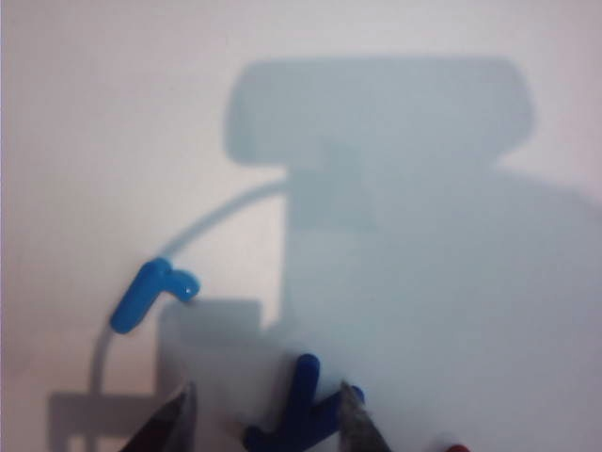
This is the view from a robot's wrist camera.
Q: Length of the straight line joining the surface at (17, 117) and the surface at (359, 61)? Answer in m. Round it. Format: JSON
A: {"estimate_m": 0.10}
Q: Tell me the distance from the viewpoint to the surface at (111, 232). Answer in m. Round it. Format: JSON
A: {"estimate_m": 0.13}
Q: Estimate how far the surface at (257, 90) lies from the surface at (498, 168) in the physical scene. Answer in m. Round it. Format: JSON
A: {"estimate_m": 0.07}
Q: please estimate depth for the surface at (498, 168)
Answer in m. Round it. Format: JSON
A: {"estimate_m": 0.12}
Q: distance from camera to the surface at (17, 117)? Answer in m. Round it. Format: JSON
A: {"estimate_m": 0.12}
